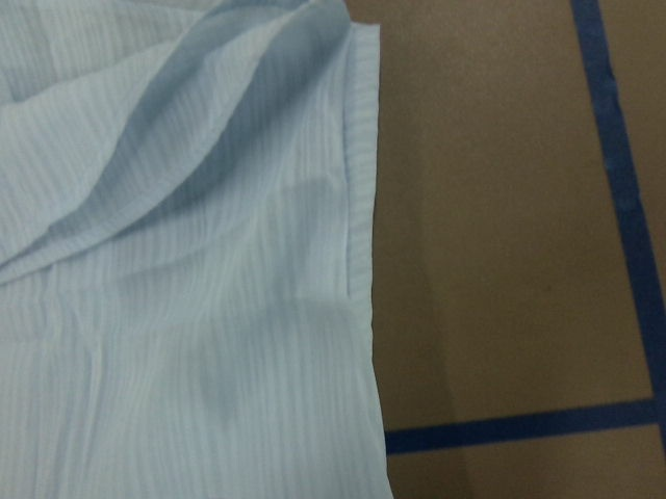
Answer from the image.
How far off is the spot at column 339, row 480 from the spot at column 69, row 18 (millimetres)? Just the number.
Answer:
237
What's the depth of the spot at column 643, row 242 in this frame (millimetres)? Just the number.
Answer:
180
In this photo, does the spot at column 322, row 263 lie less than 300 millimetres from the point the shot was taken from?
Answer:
Yep
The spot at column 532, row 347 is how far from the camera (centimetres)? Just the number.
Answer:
18.6
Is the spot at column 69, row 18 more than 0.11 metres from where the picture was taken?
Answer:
Yep
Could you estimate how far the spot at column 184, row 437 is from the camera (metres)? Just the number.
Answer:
0.198
